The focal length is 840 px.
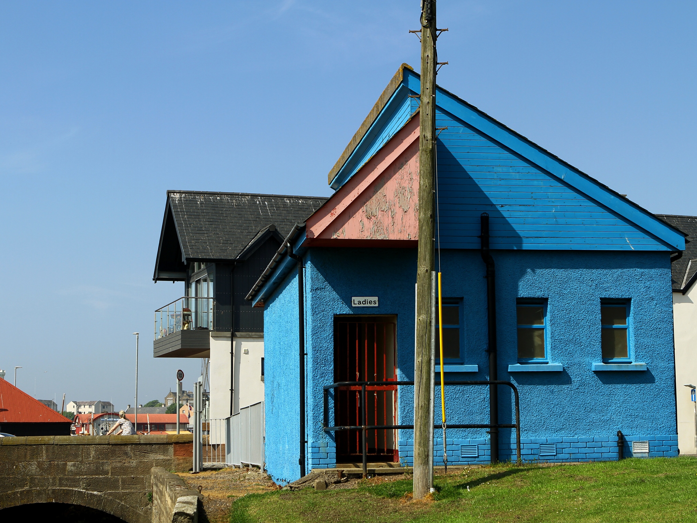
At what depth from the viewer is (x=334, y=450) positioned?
1265 cm

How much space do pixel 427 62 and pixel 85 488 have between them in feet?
42.0

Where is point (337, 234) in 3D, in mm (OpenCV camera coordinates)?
(-162, -391, 12482)

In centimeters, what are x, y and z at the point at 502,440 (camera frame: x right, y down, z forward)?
(241, 281, 1320)

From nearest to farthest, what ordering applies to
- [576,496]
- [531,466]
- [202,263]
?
[576,496], [531,466], [202,263]

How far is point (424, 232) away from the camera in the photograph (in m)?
10.1

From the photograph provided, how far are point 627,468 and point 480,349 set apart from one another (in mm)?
3137

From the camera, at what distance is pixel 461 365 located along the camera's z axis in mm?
13194

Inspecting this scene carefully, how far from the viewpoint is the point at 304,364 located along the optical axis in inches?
518

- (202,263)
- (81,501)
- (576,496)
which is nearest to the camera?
(576,496)

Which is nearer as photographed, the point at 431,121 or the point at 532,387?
the point at 431,121

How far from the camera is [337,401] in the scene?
12.9m

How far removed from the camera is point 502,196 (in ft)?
45.6

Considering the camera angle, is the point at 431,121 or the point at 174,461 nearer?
the point at 431,121

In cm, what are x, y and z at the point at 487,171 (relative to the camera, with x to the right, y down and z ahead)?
(230, -148, 1391)

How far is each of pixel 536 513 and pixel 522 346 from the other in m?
5.22

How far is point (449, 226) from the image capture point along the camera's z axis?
44.4ft

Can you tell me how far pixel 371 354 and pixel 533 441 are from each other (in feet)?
9.55

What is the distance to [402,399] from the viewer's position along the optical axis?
13.0 metres

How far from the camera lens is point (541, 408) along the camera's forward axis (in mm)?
13324

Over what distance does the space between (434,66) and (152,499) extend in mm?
11957

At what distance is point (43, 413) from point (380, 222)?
1798 inches

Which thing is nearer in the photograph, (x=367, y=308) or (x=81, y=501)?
(x=367, y=308)
